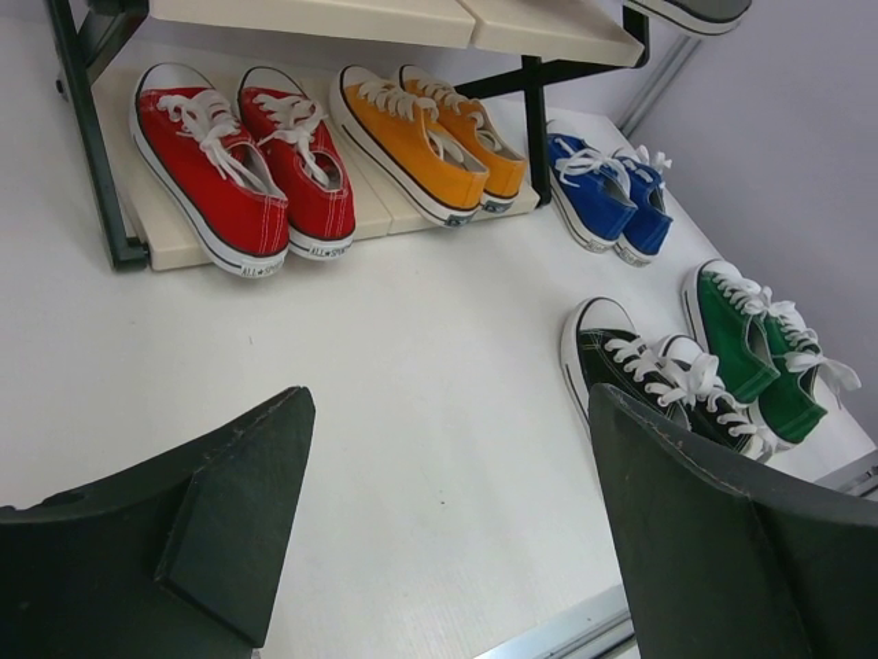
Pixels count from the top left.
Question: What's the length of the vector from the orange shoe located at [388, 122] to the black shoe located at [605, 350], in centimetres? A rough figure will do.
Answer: 33 centimetres

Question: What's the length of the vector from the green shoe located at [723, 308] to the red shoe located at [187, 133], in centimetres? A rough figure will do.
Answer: 62 centimetres

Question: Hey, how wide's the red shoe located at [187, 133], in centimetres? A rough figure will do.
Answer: 8 centimetres

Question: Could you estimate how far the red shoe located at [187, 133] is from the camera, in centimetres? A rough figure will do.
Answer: 45 centimetres

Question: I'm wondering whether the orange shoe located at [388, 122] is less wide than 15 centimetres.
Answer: yes

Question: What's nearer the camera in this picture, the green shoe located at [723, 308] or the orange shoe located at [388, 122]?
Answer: the orange shoe

